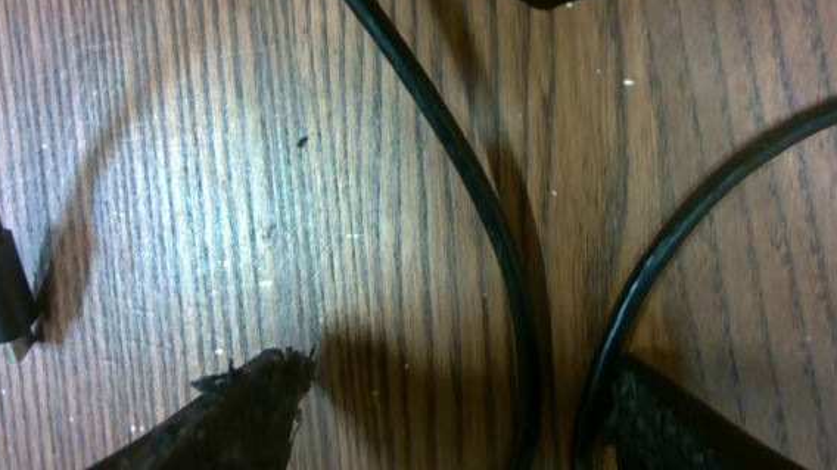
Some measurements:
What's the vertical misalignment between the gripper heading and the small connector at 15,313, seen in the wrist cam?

3 millimetres up

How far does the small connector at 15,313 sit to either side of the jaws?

102 millimetres left

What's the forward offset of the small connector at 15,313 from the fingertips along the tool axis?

16 millimetres

